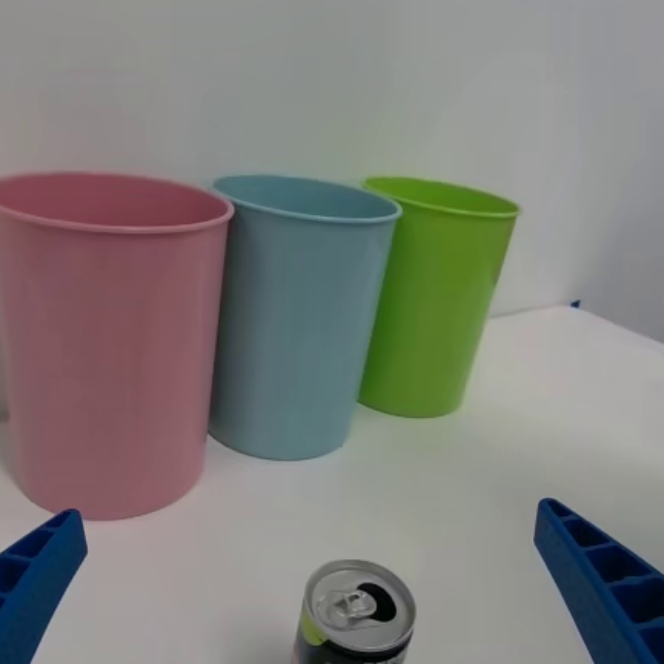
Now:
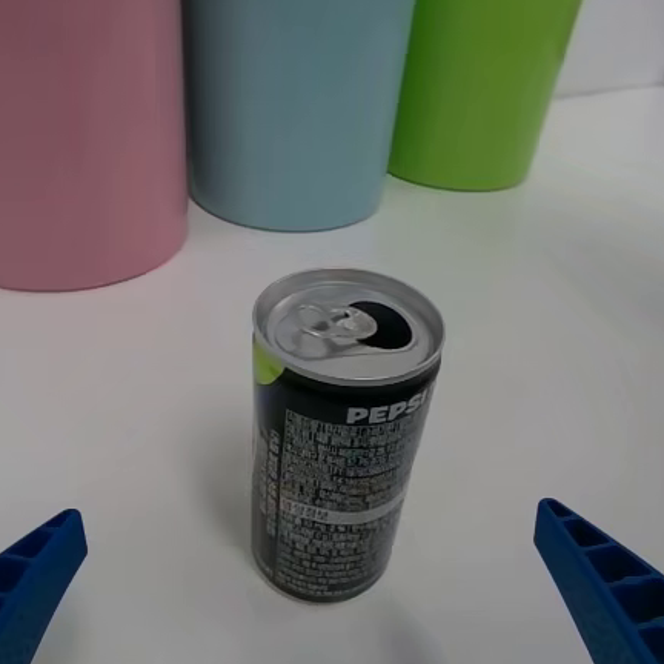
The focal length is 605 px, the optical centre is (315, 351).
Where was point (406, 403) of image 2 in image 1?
[395, 658]
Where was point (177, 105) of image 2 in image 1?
[210, 379]
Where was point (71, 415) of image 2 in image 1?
[138, 634]
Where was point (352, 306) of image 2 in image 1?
[360, 588]
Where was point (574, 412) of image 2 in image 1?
[499, 623]
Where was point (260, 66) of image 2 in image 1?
[271, 351]
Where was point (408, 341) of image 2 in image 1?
[394, 615]
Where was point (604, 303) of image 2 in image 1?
[521, 524]
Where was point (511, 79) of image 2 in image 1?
[447, 341]
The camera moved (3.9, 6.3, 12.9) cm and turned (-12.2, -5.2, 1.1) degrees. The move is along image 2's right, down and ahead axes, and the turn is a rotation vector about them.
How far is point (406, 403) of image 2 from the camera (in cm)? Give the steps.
In image 1: (395, 658)
Lens distortion: small
With the camera's turn undone = (395, 658) rotated by (12.2, 5.2, -1.1) degrees = (448, 511)
Shift in y = 511 - 403 = 108 px
Pixels from centre = 511 - 351 = 160 px
Depth = (focal length * move down - pixels from centre * move ahead) / shift = (605 * 6.3 - 160 * 12.9) / 108 = (3811.5 - 2064) / 108 = 1747.5 / 108 = 16.2 cm
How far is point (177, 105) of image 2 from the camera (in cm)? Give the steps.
In image 1: (210, 379)
Lens distortion: small
With the camera's turn undone = (210, 379) rotated by (12.2, 5.2, -1.1) degrees = (264, 251)
Shift in y = 251 - 105 = 146 px
Pixels from centre = 251 - 351 = -100 px
Depth = (focal length * move down - pixels from centre * move ahead) / shift = (605 * 6.3 - (-100) * 12.9) / 146 = (3811.5 - (-1290)) / 146 = 5101.5 / 146 = 34.9 cm
